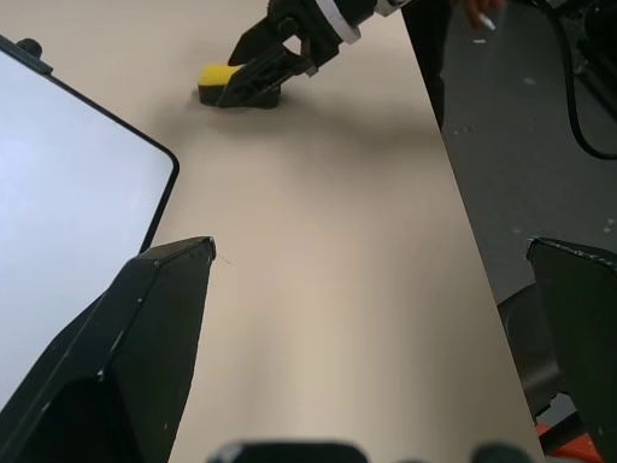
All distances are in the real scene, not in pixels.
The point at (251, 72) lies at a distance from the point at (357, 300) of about 19 cm.
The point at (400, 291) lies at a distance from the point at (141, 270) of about 21 cm.
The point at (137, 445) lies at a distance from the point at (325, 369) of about 17 cm.
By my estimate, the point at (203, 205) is 31 cm from the camera.
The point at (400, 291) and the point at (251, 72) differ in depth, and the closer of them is the point at (400, 291).
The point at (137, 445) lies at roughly 7 cm from the camera.
